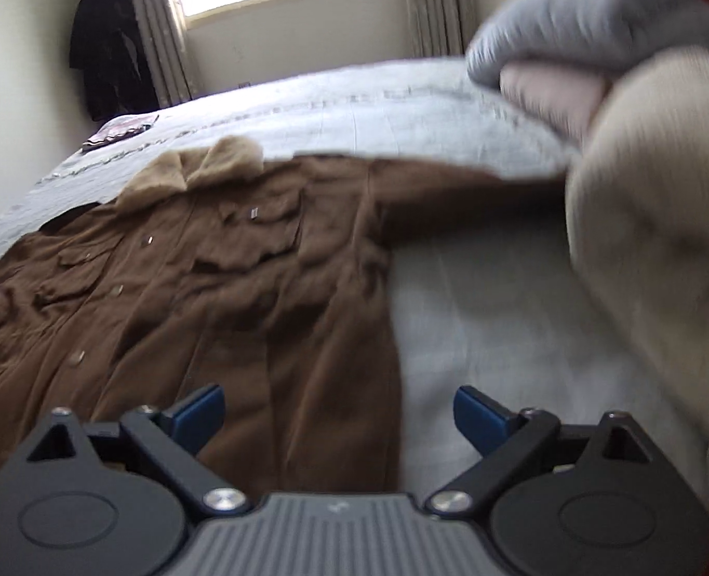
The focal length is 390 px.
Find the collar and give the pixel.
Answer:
(198, 168)

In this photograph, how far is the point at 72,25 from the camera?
63.36 inches

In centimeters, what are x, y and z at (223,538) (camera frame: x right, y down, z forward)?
(-1.9, 3.7, 4.5)

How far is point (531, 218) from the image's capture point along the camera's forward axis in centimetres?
40.2

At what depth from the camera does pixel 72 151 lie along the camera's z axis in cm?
186.3

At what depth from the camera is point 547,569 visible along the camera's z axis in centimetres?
3.8

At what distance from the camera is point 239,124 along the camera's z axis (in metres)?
0.92

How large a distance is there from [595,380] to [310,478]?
8.14 inches

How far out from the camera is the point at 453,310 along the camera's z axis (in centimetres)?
30.9

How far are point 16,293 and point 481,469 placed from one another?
0.61 m

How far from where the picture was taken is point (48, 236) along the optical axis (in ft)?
1.74

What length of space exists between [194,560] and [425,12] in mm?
2676

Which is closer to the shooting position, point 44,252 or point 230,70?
point 44,252

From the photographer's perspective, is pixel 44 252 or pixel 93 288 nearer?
pixel 93 288

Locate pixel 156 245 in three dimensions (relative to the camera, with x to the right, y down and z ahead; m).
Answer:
(-0.253, -0.056, 0.449)

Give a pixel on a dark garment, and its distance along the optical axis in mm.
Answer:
(109, 51), 1768 mm

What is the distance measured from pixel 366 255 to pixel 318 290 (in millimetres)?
54

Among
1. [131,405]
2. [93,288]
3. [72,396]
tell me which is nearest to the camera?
[131,405]

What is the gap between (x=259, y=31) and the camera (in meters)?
2.13
